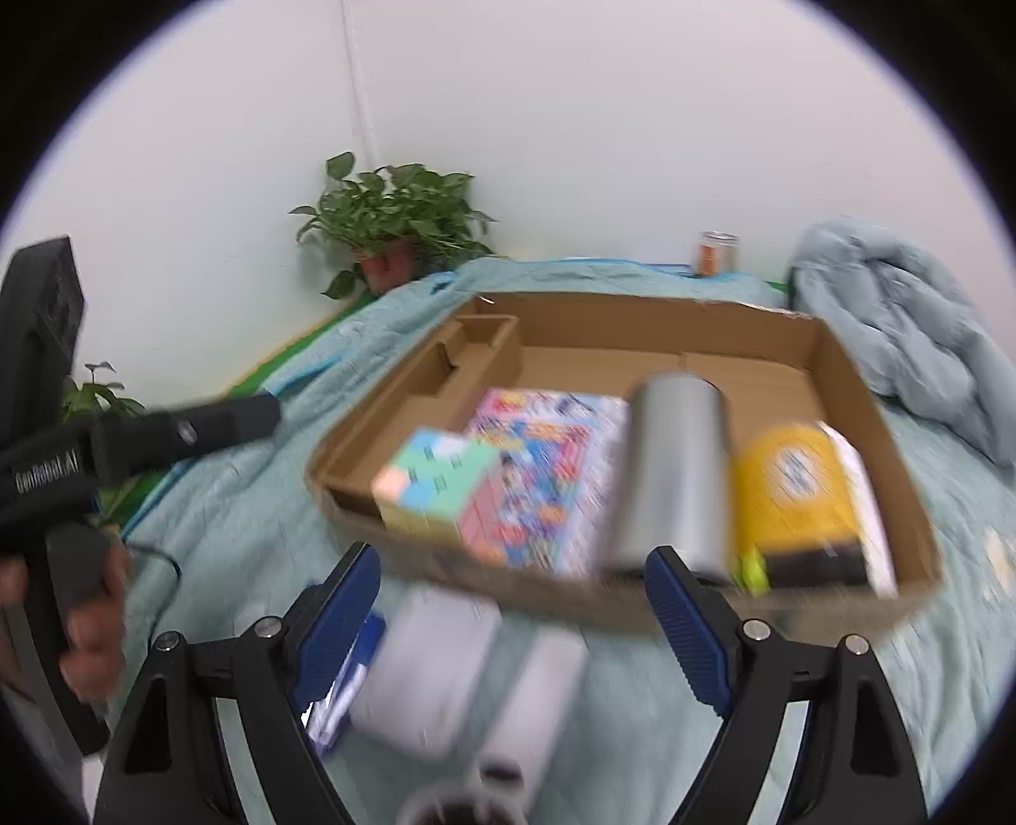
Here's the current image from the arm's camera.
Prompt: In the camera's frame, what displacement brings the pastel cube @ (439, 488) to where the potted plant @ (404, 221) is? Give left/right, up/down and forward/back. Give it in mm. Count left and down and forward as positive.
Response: [188, -501, 519]

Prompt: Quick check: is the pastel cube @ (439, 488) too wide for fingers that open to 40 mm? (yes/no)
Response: Yes.

